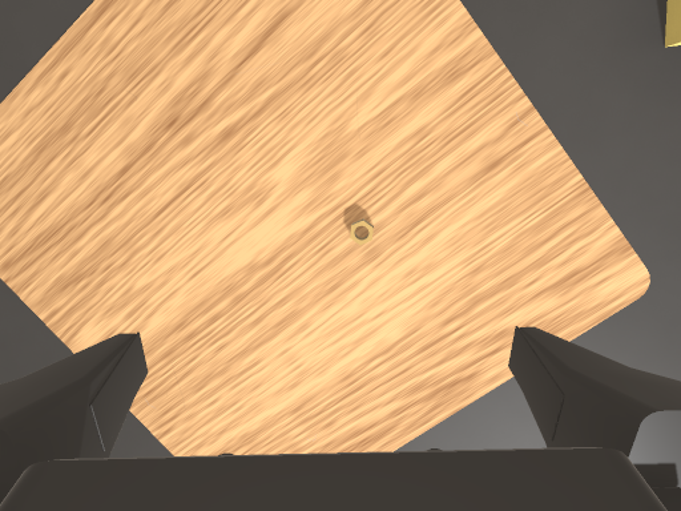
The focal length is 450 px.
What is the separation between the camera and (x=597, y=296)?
0.878 feet

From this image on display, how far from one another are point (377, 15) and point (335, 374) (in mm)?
212

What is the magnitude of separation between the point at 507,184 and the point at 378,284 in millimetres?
94

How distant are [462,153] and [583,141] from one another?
6.5 centimetres

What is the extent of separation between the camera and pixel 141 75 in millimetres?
257

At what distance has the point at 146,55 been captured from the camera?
0.254m

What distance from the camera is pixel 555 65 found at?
23.9 centimetres

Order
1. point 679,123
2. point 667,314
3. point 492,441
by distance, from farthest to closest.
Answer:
point 492,441 > point 667,314 > point 679,123

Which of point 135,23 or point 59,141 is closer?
point 135,23

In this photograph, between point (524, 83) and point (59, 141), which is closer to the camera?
point (524, 83)

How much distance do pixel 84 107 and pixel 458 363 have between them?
0.272 metres

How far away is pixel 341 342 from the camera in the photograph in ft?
0.948

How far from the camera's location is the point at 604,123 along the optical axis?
0.801ft

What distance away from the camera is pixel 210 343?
0.974 ft

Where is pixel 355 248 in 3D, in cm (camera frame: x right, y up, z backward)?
(0.9, 0.4, -27.2)

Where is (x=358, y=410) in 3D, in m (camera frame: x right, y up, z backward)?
(0.012, -0.102, -0.300)

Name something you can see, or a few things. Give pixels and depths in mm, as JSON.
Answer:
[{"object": "nut", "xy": [359, 238], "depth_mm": 266}]

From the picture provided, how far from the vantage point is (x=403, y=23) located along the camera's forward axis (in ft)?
0.786
